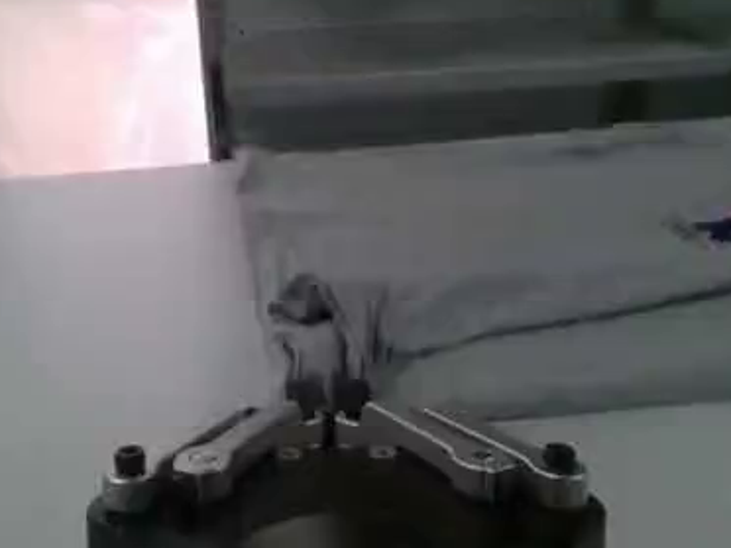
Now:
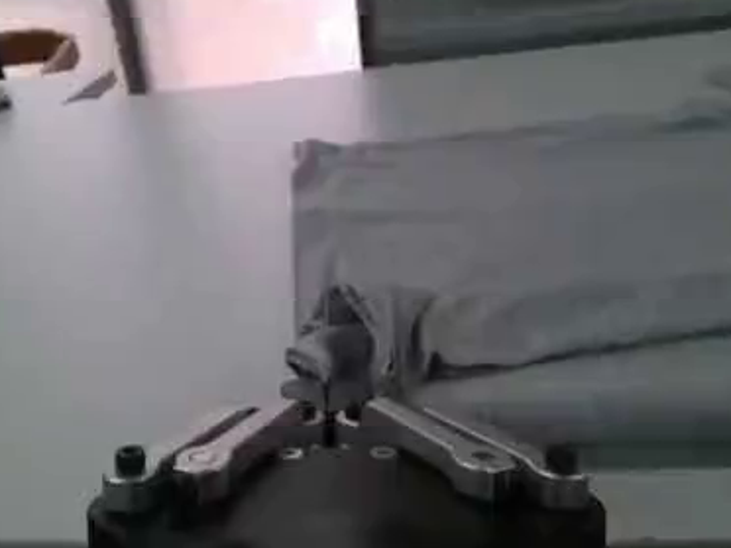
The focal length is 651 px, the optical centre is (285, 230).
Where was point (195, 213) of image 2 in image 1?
out of view
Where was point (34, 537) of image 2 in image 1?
out of view
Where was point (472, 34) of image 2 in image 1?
[336, 91]
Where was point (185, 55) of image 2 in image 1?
out of view
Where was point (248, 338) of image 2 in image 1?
out of view
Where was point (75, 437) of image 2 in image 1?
out of view
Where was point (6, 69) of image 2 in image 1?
out of view
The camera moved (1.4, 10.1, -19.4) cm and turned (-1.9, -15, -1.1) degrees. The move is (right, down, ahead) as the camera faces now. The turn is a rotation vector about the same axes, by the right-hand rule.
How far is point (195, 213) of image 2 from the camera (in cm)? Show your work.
Same point in image 1: out of view, so can't triangulate
Depth ≈ 43.2 cm
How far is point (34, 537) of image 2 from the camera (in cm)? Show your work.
Same point in image 1: out of view, so can't triangulate
Depth ≈ 21.2 cm
